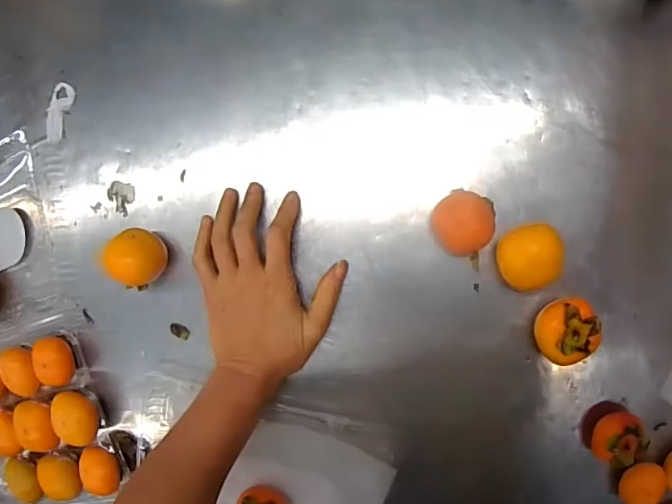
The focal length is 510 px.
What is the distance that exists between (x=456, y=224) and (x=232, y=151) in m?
0.193

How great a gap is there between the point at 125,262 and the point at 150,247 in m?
0.024

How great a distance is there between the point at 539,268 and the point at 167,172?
0.315 m

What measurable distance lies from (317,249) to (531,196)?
0.586ft

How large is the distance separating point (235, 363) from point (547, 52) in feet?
1.177

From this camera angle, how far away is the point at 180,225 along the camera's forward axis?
16.62 inches

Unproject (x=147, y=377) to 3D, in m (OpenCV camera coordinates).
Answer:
(-0.171, 0.111, 0.429)

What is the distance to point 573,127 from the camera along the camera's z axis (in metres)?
0.385

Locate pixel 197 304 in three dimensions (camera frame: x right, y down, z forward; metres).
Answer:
(-0.117, 0.043, 0.420)

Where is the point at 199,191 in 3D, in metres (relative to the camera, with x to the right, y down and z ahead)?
(-0.117, -0.051, 0.423)

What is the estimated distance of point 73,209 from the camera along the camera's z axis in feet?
1.430

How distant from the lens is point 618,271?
0.386 meters

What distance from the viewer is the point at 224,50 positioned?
1.366 ft

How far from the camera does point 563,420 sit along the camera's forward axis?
1.294 feet

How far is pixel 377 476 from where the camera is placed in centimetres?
38.7

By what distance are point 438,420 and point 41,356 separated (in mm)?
354

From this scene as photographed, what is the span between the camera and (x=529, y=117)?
0.388 metres

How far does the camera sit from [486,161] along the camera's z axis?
0.394 metres
